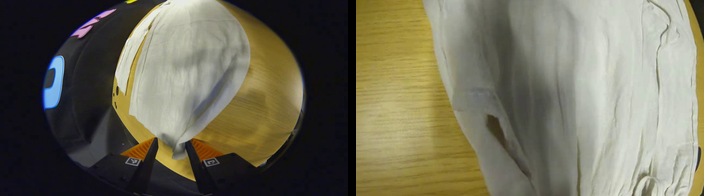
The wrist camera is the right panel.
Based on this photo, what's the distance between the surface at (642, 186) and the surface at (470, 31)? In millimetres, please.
About 217 mm.
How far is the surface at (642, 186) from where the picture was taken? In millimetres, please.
About 170 mm.
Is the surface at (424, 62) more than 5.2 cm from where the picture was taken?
Yes.
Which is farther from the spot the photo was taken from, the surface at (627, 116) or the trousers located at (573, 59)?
The surface at (627, 116).
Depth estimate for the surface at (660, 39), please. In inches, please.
About 8.7 in.
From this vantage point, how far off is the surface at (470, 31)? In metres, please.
About 0.110 m.
